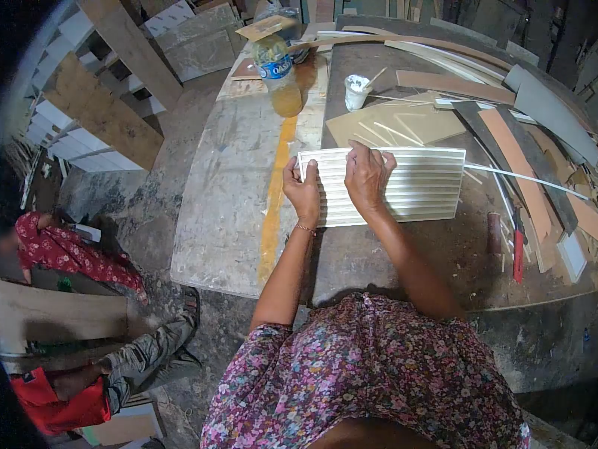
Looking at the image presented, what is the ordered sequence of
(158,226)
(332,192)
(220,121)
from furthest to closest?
(158,226) → (220,121) → (332,192)

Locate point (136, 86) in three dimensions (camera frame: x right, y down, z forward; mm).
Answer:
(-1664, -1356, 1529)

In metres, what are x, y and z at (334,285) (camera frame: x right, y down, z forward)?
(0.074, 0.130, 0.470)

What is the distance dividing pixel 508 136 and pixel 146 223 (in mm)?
2478

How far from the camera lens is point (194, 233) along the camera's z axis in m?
0.634

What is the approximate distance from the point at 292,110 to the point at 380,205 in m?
0.456

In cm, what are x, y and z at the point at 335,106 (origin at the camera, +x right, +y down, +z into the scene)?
(9.4, -33.7, 58.5)

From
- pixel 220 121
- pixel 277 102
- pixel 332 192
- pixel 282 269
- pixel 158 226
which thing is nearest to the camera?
pixel 282 269

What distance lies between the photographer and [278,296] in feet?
1.177

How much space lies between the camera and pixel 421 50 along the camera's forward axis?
1.905ft

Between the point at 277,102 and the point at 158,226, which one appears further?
the point at 158,226

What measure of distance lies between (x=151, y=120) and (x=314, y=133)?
2.211 metres

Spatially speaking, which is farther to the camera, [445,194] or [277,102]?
[277,102]

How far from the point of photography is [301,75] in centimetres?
73.2

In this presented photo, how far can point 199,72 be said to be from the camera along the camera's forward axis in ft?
7.124

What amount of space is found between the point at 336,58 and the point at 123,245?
2.419m

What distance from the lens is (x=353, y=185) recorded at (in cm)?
36.9

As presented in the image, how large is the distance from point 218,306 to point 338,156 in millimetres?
1398

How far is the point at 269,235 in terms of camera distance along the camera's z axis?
581 mm

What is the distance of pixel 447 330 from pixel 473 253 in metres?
0.295

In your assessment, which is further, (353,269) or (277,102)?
(277,102)

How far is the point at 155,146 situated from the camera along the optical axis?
186.6 cm

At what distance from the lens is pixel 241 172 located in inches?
25.48
